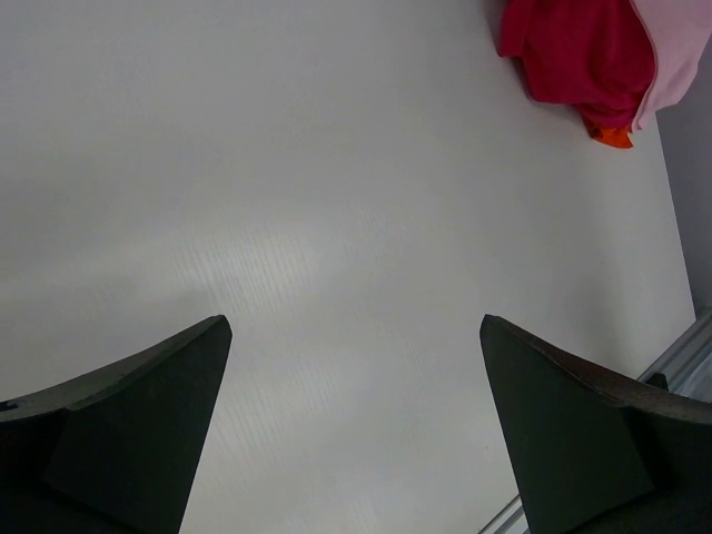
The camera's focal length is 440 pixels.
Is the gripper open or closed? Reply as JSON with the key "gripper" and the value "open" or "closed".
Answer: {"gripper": "open"}
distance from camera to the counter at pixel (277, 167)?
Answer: 344 mm
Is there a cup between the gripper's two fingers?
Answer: No, there is no cup between the fingers.
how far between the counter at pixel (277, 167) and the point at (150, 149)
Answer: 91 mm
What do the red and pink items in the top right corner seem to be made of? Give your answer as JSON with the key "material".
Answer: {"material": "fabric"}
